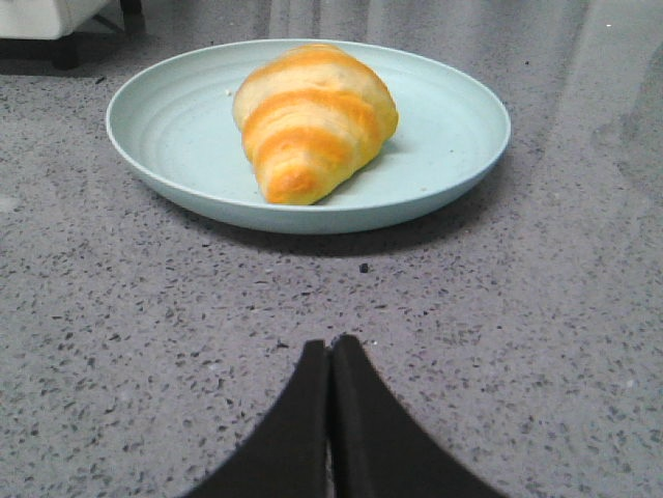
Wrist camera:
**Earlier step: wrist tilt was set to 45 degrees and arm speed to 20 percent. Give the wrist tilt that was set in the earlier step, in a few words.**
45 degrees

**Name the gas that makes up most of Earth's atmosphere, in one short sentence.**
Nitrogen makes up most of Earth's atmosphere.

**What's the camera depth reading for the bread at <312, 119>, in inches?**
8.9 inches

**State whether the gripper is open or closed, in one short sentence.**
The gripper is closed.

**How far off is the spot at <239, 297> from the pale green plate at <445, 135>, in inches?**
6.3 inches

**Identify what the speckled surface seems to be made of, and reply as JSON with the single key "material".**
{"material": "stone"}

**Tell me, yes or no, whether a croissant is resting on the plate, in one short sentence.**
Yes, a croissant is resting on the plate.

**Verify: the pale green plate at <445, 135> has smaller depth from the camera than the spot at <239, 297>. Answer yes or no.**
no

